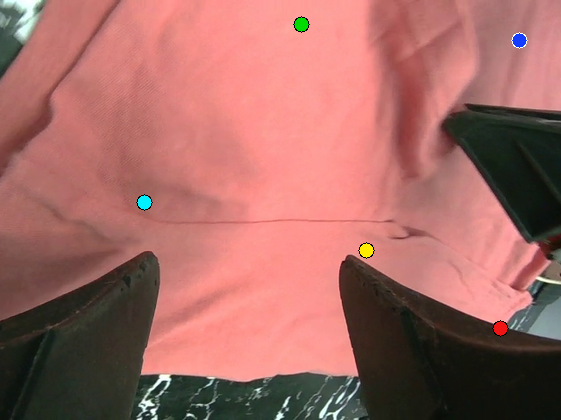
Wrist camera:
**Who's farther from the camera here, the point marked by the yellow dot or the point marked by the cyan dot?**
point marked by the yellow dot

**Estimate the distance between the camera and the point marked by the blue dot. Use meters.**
0.272

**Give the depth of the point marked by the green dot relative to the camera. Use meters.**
0.163

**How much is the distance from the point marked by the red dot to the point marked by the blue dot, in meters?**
0.268

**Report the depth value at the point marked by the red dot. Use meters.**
0.079

